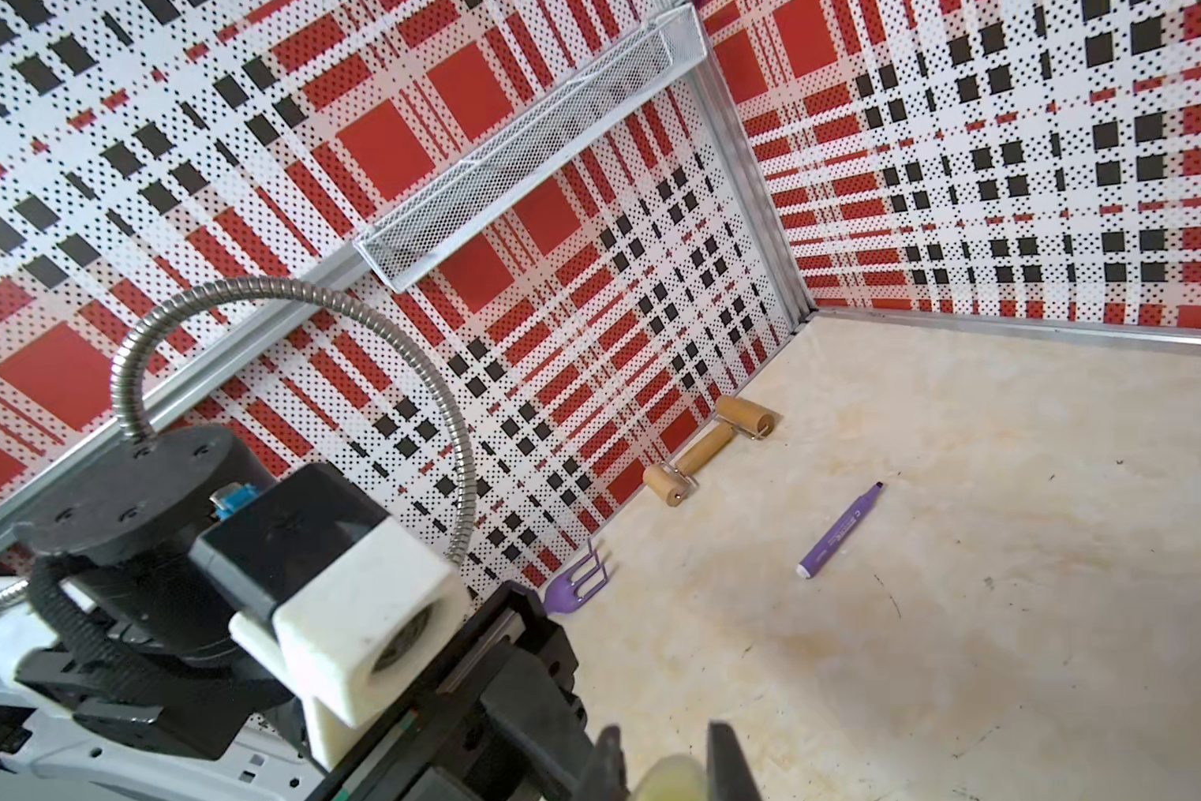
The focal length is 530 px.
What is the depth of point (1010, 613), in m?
0.401
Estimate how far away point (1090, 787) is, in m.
0.314
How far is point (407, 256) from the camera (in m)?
0.558
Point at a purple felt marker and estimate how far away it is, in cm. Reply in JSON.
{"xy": [860, 507], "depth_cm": 52.7}
